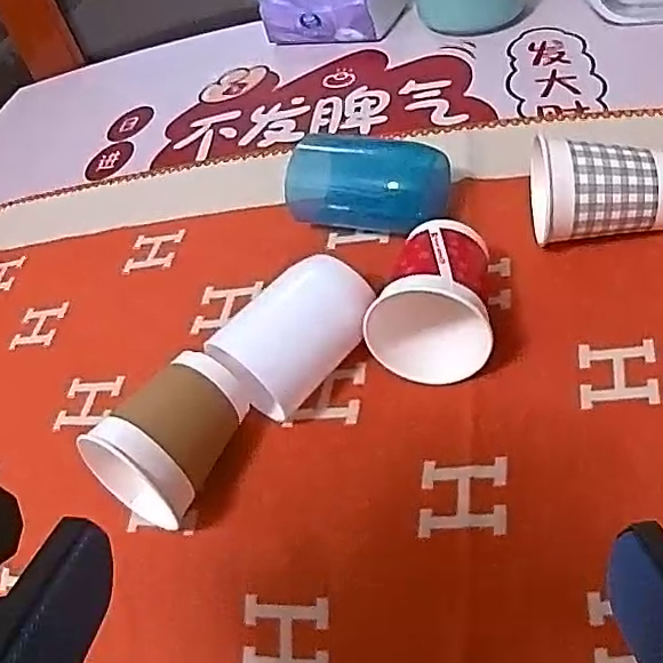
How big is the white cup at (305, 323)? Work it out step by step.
Real size ≈ 9.8 cm
Opposite edges: (243, 386), (357, 272)
Apparent size = √((357 − 243)² + (386 − 272)²) = 161 px
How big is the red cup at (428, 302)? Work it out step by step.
Real size ≈ 9.9 cm
Opposite edges: (428, 221), (428, 383)
Apparent size = 383 − 221 = 162 px
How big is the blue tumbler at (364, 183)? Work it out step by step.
Real size ≈ 11.7 cm
Opposite edges: (286, 177), (449, 191)
Apparent size = √((449 − 286)² + (191 − 177)²) = 164 px
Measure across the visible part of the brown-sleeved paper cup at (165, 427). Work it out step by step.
Real size ≈ 6.1 cm
Opposite edges: (133, 395), (210, 472)
Apparent size = √((210 − 133)² + (472 − 395)²) = 109 px
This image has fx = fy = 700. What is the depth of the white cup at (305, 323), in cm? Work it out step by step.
Distance = focal length × real size ÷ apparent size = 700 × 9.8 ÷ 161 = 42.6 cm
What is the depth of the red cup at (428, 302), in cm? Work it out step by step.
Distance = focal length × real size ÷ apparent size = 700 × 9.9 ÷ 162 = 42.8 cm
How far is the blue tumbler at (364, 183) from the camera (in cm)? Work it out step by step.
Distance = focal length × real size ÷ apparent size = 700 × 11.7 ÷ 164 = 49.9 cm
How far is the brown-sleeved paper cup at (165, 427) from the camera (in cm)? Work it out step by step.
Distance = focal length × real size ÷ apparent size = 700 × 6.1 ÷ 109 = 39.2 cm
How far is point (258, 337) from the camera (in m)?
0.401
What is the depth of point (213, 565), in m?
0.380
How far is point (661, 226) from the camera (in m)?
0.436
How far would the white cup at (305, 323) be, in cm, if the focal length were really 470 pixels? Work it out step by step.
Distance = focal length × real size ÷ apparent size = 470 × 9.8 ÷ 161 = 28.6 cm
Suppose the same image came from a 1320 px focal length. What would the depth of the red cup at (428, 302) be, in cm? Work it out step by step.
Distance = focal length × real size ÷ apparent size = 1320 × 9.9 ÷ 162 = 80.7 cm
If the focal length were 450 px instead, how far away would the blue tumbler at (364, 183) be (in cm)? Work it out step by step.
Distance = focal length × real size ÷ apparent size = 450 × 11.7 ÷ 164 = 32.1 cm
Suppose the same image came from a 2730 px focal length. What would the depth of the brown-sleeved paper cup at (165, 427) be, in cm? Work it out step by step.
Distance = focal length × real size ÷ apparent size = 2730 × 6.1 ÷ 109 = 152.8 cm
